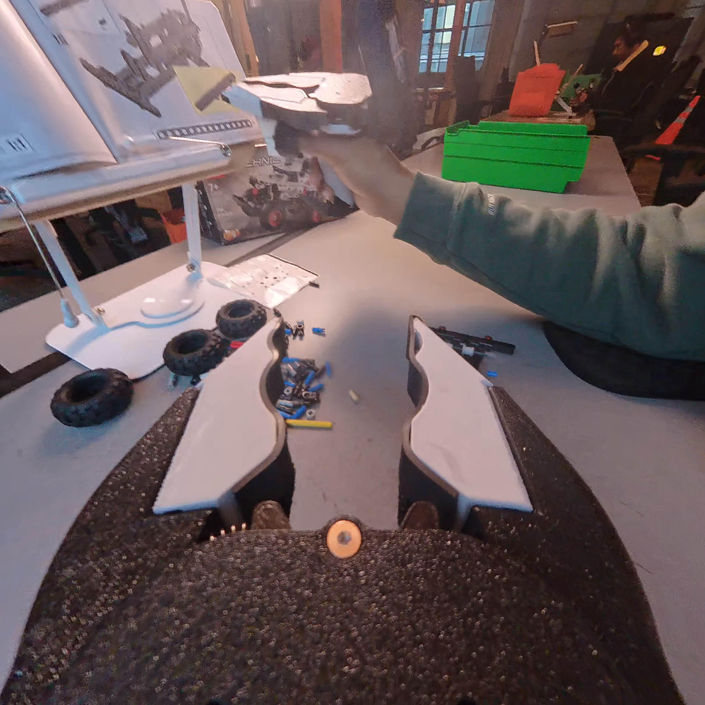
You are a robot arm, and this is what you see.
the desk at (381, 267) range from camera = 0.5 metres
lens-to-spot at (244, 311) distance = 0.4 metres
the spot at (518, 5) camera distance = 3.9 metres
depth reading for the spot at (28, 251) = 2.1 metres
